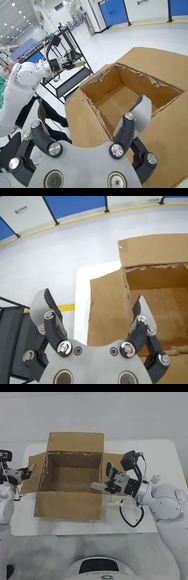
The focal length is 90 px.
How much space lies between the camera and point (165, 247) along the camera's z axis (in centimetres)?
25.9

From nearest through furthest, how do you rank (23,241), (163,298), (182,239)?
(182,239)
(163,298)
(23,241)

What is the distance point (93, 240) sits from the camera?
1.746m

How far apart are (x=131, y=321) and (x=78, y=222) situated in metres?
2.798

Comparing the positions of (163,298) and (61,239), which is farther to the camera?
(61,239)

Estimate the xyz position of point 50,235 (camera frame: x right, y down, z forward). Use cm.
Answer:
(-112.6, -142.7, 219.7)

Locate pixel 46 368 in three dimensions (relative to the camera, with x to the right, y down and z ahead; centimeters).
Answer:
(-3.1, 5.1, 5.0)

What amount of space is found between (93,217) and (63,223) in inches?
34.73

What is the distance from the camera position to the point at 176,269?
26.3cm

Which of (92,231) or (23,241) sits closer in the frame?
(92,231)

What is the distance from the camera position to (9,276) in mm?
1767

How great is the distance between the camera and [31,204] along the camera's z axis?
2.001 m

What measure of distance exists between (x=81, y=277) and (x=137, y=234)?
5.670 ft

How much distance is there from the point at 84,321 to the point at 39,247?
241.2 cm

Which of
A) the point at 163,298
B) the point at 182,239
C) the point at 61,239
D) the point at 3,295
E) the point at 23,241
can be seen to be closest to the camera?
the point at 182,239

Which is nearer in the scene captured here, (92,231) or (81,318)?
(81,318)

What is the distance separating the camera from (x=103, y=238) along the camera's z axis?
5.639ft

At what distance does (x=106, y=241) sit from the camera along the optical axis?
65.33 inches

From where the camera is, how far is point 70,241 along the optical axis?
1.895 m

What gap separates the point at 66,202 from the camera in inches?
79.78

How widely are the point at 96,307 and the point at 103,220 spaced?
2.522 m

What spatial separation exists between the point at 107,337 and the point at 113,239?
182.8 cm

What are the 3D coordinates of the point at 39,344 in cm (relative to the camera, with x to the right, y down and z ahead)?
(-4.9, 4.8, 7.2)
